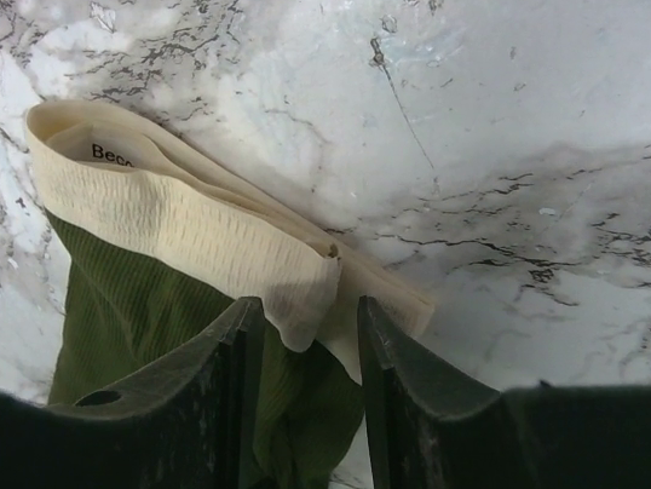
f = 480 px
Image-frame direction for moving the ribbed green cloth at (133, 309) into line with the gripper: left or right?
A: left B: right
B
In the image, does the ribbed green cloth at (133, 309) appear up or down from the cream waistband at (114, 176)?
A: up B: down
B
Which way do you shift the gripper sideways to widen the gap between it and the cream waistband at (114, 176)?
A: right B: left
A
